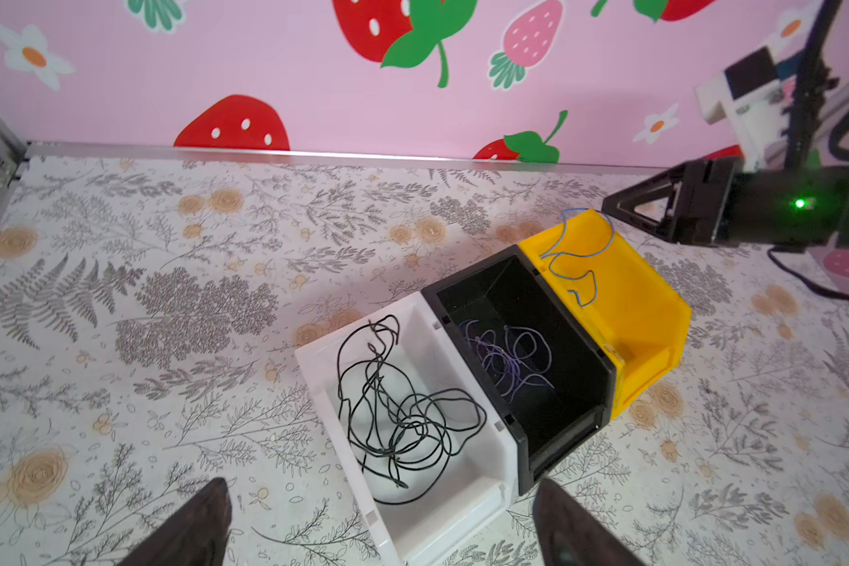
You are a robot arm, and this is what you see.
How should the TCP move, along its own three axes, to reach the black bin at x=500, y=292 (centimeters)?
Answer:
right: 13.5 centimeters, down: 6.3 centimeters and forward: 27.4 centimeters
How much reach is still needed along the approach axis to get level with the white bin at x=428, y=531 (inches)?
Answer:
about 3.6 inches
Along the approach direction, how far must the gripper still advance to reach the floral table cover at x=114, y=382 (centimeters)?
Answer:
about 18.5 centimeters
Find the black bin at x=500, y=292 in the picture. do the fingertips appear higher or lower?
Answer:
lower
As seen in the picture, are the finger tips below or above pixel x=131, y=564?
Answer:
above
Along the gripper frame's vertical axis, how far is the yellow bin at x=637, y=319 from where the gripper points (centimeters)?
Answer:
down: 8.8 centimeters
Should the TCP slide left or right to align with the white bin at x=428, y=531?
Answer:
right
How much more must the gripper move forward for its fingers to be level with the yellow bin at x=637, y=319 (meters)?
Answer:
about 0.259 meters
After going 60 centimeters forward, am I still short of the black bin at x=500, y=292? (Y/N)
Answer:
N
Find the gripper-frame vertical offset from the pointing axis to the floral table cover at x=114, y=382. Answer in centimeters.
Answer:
down: 10.6 centimeters
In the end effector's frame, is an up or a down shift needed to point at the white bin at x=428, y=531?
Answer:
down
